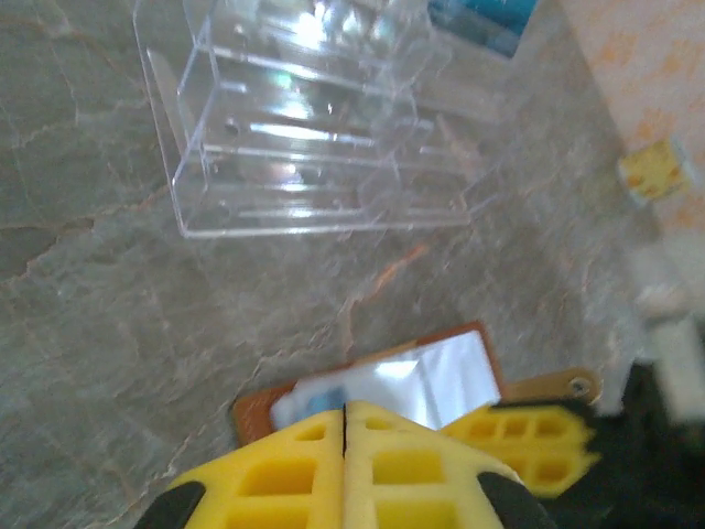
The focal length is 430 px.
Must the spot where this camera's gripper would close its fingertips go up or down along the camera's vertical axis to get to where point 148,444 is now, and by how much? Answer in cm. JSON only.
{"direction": "down", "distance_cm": 2.2}

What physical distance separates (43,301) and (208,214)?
0.066 m

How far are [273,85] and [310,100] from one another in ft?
0.074

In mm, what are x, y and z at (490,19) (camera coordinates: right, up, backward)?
(75, 129, -225)

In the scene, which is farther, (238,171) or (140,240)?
(238,171)

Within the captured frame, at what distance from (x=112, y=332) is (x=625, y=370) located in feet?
1.311

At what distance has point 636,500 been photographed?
119 millimetres

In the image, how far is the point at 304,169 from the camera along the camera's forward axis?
8.55 inches

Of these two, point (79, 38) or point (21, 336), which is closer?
point (21, 336)

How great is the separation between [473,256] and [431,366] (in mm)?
98

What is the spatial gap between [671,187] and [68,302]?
640 millimetres

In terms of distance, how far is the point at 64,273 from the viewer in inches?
5.42

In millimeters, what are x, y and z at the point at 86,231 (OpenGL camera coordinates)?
(-88, 11, -146)

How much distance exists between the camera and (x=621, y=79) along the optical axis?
2.204ft

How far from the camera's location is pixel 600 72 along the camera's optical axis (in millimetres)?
694

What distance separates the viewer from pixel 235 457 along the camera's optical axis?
0.069 metres

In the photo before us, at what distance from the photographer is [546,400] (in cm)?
16.2

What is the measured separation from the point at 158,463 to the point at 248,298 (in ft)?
0.217

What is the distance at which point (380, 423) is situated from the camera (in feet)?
0.265

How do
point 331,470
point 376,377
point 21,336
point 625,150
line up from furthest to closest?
point 625,150 > point 376,377 > point 21,336 > point 331,470

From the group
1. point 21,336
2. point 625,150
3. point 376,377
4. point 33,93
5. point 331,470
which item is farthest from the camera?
point 625,150

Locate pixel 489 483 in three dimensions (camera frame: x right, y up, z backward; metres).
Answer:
(0.020, -0.031, -0.060)

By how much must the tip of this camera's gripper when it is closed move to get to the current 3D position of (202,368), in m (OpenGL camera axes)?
(-0.053, -0.002, -0.061)

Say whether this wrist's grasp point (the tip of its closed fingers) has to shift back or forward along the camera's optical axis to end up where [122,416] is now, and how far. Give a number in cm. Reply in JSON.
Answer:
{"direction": "forward", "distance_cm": 4.1}

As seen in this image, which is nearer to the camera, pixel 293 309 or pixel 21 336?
pixel 21 336

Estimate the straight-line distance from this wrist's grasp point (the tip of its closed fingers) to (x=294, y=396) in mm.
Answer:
76

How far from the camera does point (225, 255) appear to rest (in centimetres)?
17.5
